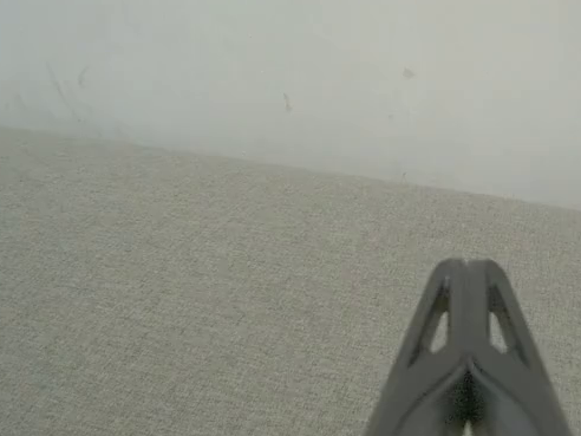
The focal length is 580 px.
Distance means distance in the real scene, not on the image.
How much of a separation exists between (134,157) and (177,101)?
0.565 feet

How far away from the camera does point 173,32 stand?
25.17 inches

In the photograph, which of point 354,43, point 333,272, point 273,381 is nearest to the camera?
point 273,381

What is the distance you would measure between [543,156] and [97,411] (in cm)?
42.8

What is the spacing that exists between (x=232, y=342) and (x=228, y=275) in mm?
56

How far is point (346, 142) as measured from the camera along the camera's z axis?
2.016 ft

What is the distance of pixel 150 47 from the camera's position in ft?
2.17

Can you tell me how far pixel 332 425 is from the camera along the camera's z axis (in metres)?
0.26

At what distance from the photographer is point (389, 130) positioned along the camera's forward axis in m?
0.59

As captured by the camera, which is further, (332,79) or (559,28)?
(332,79)

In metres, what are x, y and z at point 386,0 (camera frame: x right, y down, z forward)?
(0.085, -0.194, 0.524)

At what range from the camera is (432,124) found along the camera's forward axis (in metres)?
0.56

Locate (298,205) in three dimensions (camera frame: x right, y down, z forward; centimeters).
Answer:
(0.7, -1.0, 43.2)

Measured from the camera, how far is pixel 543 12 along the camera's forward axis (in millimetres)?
465

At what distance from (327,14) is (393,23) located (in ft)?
0.20

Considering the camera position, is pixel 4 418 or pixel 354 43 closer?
pixel 4 418

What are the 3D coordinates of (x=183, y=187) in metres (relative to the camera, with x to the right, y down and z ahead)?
(-0.072, -0.022, 0.466)

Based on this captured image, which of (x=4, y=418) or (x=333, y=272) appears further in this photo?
(x=333, y=272)

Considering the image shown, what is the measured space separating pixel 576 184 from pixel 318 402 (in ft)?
1.26

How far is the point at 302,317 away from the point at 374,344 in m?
0.04

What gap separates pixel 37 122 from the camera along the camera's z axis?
78.2cm

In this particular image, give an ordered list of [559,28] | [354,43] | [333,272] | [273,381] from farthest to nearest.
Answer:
[354,43], [559,28], [333,272], [273,381]

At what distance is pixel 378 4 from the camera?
52.9cm
